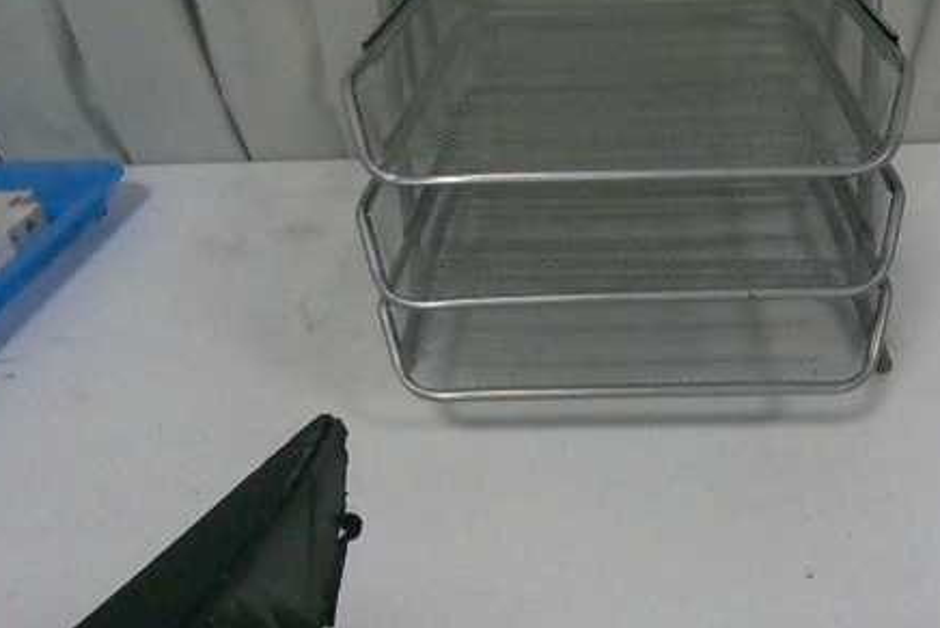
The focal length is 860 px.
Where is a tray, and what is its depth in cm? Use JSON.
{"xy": [542, 22], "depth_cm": 67.6}
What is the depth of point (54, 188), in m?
0.680
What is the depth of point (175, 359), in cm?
52.3
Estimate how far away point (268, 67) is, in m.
0.682
